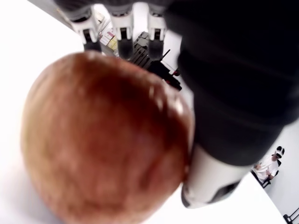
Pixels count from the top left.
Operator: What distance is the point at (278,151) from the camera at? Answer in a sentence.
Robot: In this image, the depth of the point at (278,151) is roughly 290.3cm.
